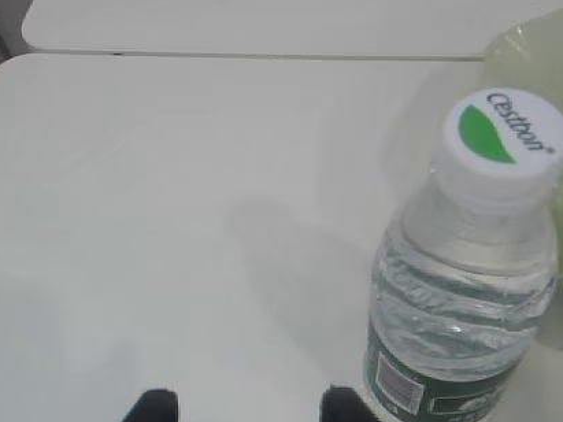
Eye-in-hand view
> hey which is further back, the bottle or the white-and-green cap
the bottle
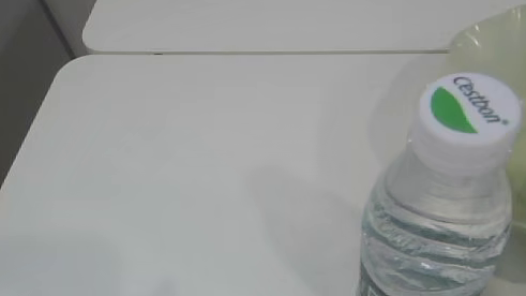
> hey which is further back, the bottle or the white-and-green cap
the bottle
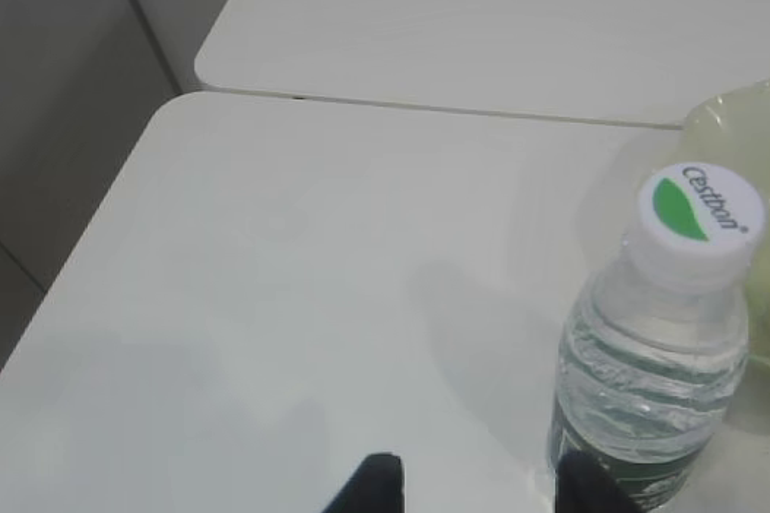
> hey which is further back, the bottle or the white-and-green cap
the bottle
